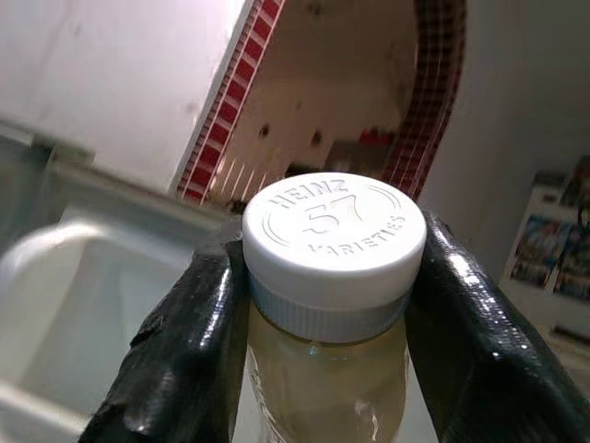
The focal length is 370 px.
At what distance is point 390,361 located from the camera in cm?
7.9

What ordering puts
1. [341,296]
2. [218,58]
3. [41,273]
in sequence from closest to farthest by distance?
[341,296]
[41,273]
[218,58]

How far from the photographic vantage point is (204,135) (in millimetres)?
790

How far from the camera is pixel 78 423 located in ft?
0.608

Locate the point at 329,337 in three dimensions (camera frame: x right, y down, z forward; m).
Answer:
(0.006, 0.023, 0.070)

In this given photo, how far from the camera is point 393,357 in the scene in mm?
79

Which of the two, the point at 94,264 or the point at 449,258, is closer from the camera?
the point at 449,258

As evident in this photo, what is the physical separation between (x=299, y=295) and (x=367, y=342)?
0.019 meters

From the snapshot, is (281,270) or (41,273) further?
(41,273)

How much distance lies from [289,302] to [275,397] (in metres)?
0.033

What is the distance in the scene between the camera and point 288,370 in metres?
0.079

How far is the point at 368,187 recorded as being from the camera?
8.6 centimetres

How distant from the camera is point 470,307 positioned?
0.199 ft

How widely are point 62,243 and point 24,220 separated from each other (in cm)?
6.6

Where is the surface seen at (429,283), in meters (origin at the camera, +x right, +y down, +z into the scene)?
(0.025, 0.012, 0.070)

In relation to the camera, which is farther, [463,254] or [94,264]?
[94,264]

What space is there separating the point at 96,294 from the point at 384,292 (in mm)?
234

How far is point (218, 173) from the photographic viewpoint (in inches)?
32.23

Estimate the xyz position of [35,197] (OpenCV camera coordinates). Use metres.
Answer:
(-0.186, -0.013, 0.267)

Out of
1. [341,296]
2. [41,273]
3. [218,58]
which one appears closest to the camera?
[341,296]

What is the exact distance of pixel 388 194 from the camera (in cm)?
8.3
